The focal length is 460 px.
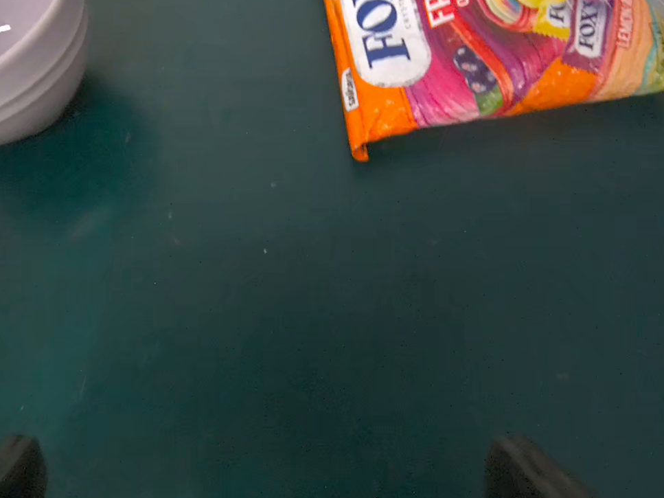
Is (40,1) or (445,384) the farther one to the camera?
(40,1)

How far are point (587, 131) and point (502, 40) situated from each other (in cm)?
5.8

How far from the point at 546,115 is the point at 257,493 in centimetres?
21.1

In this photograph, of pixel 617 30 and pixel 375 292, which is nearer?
pixel 375 292

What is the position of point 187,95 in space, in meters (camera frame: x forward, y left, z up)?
(0.251, 0.084, 0.083)

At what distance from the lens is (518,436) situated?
0.188m

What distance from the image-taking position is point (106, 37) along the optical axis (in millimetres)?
269

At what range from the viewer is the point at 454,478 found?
0.182m

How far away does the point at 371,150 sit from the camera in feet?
0.780

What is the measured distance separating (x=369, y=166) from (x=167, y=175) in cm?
10.3

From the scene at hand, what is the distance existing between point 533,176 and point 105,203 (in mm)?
209

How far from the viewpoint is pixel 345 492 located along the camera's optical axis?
0.178m

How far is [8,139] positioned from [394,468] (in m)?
0.235

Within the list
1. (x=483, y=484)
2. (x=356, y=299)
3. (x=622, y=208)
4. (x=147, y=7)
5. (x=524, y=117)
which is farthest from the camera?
(x=147, y=7)

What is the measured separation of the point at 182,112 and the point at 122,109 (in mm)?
37

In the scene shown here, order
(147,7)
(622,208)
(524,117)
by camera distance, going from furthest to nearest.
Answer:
(147,7) > (524,117) > (622,208)

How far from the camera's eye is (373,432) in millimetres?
186

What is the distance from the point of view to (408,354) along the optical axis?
0.199 metres

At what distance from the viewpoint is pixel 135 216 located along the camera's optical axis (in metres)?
0.219

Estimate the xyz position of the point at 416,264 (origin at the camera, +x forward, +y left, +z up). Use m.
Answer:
(0.214, -0.035, -0.005)

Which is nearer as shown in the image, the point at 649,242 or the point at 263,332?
the point at 263,332

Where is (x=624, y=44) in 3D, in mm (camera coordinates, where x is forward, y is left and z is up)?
(237, -135, 91)

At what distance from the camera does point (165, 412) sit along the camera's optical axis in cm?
18.4
